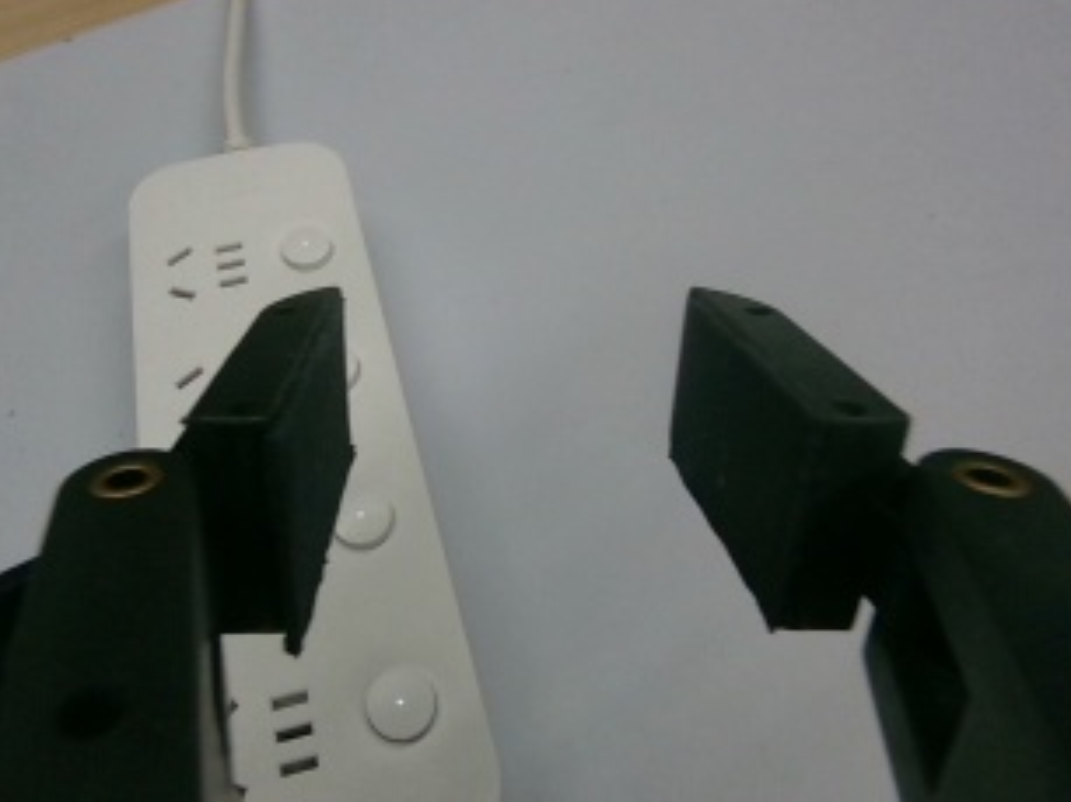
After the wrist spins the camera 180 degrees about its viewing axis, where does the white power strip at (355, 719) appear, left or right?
right
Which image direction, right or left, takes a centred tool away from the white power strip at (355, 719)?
right
